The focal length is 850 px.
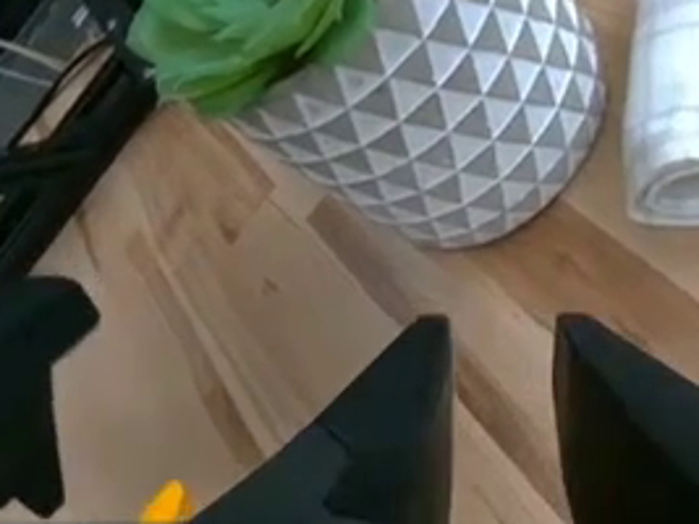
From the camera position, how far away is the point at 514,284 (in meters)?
0.345

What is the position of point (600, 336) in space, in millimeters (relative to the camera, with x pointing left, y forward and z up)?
(-29, 97, -9)

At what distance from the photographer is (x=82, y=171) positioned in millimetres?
629

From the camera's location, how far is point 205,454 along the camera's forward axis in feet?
1.420

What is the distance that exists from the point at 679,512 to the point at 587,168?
0.955ft

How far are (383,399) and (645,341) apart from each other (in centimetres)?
23.8

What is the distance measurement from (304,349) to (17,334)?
5.93 inches

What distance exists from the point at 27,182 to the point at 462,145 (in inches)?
16.43

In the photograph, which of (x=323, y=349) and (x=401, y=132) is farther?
(x=323, y=349)

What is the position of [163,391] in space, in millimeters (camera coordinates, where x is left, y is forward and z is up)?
(98, 477, -69)

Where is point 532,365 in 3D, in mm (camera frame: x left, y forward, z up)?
(-71, 324, -39)

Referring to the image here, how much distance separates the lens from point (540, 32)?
0.302 meters

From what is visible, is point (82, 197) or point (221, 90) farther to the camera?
point (82, 197)

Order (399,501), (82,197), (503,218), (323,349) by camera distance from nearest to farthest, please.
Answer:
(399,501), (503,218), (323,349), (82,197)

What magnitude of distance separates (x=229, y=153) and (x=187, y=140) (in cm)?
5.4

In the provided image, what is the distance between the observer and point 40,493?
1.029 ft

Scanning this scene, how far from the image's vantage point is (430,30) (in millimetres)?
270

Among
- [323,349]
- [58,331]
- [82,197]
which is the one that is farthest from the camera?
[82,197]

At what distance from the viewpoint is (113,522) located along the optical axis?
0.460m

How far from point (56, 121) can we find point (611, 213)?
1.720 feet

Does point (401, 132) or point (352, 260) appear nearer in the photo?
point (401, 132)

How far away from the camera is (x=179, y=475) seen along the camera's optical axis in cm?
43.9

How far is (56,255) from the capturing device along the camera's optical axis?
0.630 meters
